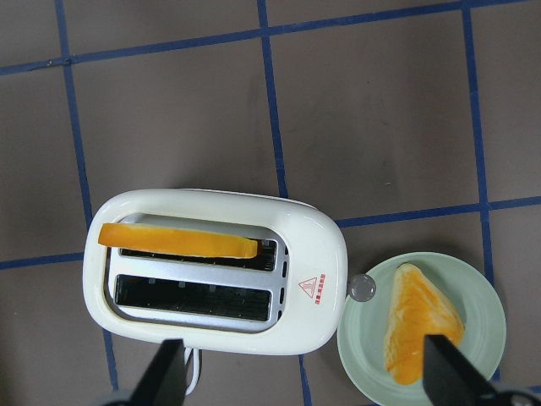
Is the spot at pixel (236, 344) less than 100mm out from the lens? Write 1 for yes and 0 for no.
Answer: 0
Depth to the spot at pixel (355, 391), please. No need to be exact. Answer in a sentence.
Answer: The distance from the camera to the spot at pixel (355, 391) is 496mm.
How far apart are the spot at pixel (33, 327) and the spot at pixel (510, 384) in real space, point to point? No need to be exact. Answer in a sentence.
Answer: The spot at pixel (33, 327) and the spot at pixel (510, 384) sit about 614mm from each other.
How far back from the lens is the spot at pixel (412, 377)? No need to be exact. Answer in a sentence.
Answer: Along the camera's viewing axis, the spot at pixel (412, 377) is 458mm out.
